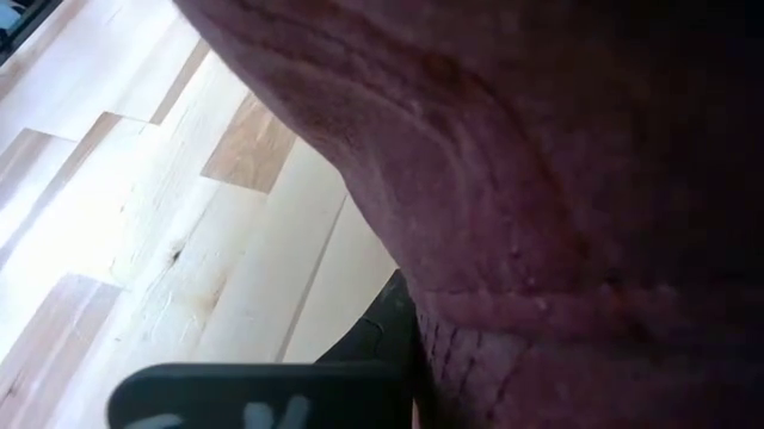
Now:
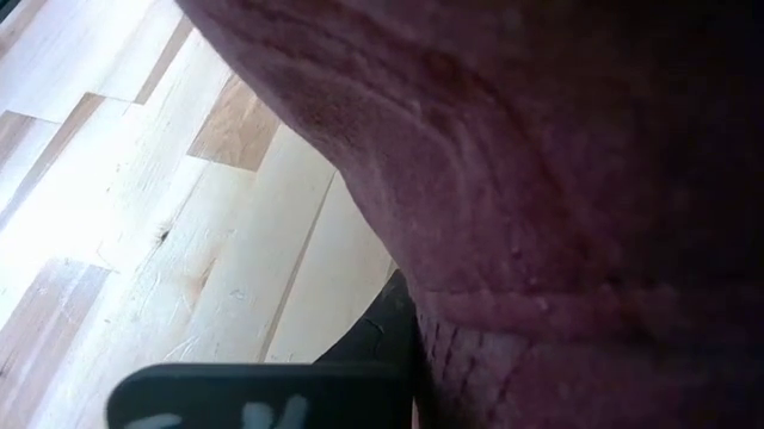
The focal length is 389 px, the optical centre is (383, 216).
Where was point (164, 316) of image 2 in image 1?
[174, 336]
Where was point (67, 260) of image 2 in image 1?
[79, 278]
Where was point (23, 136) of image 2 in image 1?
[40, 153]
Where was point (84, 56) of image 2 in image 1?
[102, 76]
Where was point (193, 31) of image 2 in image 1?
[209, 54]
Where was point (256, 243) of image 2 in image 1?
[267, 265]
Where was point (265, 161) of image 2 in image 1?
[278, 183]
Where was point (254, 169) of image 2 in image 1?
[267, 191]
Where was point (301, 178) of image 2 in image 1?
[313, 200]
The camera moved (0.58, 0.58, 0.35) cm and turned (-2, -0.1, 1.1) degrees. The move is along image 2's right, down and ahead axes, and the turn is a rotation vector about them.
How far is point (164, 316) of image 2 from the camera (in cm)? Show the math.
Match in image 1: (174, 336)
Lens distortion: small
Without the rotation = (174, 336) rotated by (2, 0.1, -1.1) degrees = (179, 325)
Shift in x = 179 - 164 = 15 px
Pixels from centre = 179 - 383 = -204 px
Depth = (focal length * move right - pixels from centre * move ahead) / shift = (389 * 0.58 - (-204) * 0.35) / 15 = (225.62 - (-71.4)) / 15 = 297.02 / 15 = 19.8 cm
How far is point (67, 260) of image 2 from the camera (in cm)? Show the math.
Match in image 1: (79, 278)
Lens distortion: small
Without the rotation = (79, 278) rotated by (2, 0.1, -1.1) degrees = (83, 270)
Shift in x = 83 - 67 = 16 px
Pixels from centre = 83 - 383 = -300 px
Depth = (focal length * move right - pixels from centre * move ahead) / shift = (389 * 0.58 - (-300) * 0.35) / 16 = (225.62 - (-105)) / 16 = 330.62 / 16 = 20.7 cm
